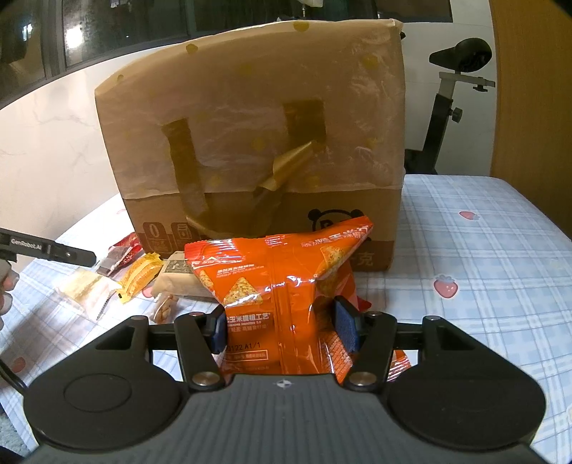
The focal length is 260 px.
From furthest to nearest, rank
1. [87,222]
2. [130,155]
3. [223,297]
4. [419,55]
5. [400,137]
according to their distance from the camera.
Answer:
[419,55], [87,222], [130,155], [400,137], [223,297]

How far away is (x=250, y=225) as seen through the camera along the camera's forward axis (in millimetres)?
240

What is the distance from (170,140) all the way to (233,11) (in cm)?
158.3

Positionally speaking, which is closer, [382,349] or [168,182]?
[382,349]

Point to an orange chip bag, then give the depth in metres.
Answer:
[286, 285], 0.115 metres

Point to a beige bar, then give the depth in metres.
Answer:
[178, 276], 0.223 metres

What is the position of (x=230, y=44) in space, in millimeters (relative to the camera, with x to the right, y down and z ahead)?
(-38, -137, 151)

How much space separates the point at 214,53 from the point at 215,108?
44mm

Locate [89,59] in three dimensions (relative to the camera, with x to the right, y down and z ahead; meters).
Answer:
(-0.892, -0.811, 0.763)

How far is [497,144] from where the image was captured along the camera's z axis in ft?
1.41

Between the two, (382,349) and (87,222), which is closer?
(382,349)

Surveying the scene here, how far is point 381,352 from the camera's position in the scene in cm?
6.8

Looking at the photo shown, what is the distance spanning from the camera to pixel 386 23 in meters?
0.13

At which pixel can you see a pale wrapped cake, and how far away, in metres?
(87, 291), 0.273 metres

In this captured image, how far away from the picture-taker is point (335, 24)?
5.30 inches

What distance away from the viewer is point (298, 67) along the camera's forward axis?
6.23 inches

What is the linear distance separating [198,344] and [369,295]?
18.8cm

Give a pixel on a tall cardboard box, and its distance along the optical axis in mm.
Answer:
(257, 142), 195 mm

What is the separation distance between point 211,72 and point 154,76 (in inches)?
2.15

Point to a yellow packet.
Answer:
(138, 278)

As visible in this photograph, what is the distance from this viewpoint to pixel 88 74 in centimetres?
76.2

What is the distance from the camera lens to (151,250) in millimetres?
298
